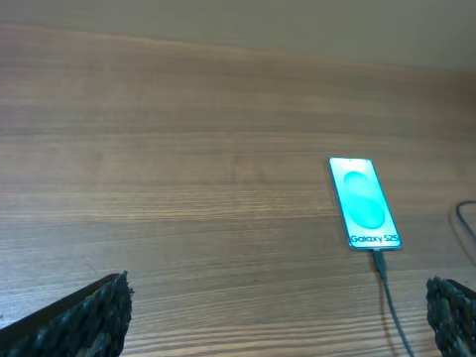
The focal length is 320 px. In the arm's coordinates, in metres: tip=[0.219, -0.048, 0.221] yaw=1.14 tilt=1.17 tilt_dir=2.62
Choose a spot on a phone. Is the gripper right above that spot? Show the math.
Phone: pixel (368, 218)
Spot straight below the gripper: below the picture
Error right in the picture: about 0.156 m
Error up in the picture: about 0.196 m
Picture right, in the arm's axes = (cos(yaw), sin(yaw)) = (cos(1.14), sin(1.14)) = (0.418, 0.909)
Picture up, in the arm's axes = (-sin(yaw), cos(yaw)) = (-0.909, 0.418)
Move = error right * picture right + error up * picture up = 0.156 * (0.418, 0.909) + 0.196 * (-0.909, 0.418) = (-0.113, 0.224) m
New position = tip + move = (0.219, -0.048) + (-0.113, 0.224) = (0.106, 0.176) m
Distance to move = sqrt((-0.113)^2 + 0.224^2) = 0.251 m
Lined up (within 0.02 m)? 0.251 >= 0.02, so no
